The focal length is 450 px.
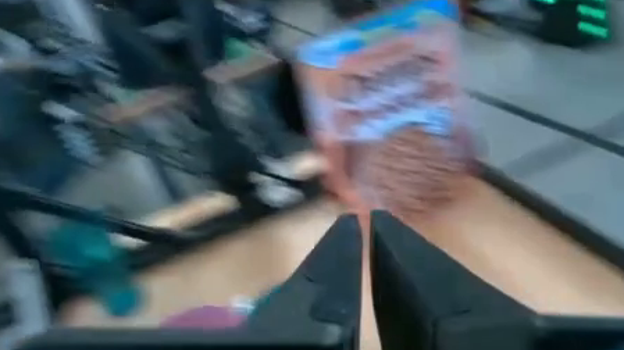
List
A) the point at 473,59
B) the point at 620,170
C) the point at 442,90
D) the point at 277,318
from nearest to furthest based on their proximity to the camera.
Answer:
1. the point at 277,318
2. the point at 442,90
3. the point at 620,170
4. the point at 473,59

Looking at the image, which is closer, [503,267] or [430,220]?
[503,267]

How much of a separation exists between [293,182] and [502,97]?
2.63 meters

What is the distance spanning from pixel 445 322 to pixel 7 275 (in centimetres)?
99.8

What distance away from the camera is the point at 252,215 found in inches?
32.34

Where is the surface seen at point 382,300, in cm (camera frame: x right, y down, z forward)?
(1.4, 2.5, 9.0)

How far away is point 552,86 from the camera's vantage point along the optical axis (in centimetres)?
299.2

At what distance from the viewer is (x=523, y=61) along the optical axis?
3.52 meters

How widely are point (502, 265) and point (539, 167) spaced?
193.3 cm

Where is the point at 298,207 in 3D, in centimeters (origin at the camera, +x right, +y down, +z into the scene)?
(-2.5, 6.0, 83.2)

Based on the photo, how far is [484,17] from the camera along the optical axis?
4555mm

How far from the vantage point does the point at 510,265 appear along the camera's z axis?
0.56 metres

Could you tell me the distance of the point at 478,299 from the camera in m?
0.07

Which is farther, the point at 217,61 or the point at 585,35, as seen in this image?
the point at 585,35

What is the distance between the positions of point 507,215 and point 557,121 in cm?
230.7

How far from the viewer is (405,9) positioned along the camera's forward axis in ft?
1.84

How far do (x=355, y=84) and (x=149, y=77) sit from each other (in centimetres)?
31.4

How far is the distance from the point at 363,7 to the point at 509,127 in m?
2.38

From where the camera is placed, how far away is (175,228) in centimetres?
85.5

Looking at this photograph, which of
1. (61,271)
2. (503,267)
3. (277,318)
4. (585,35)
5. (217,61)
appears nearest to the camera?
(277,318)

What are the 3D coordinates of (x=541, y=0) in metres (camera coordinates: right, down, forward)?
(1.914, -1.454, 3.682)

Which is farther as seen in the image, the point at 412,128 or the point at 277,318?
the point at 412,128

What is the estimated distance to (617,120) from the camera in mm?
2426
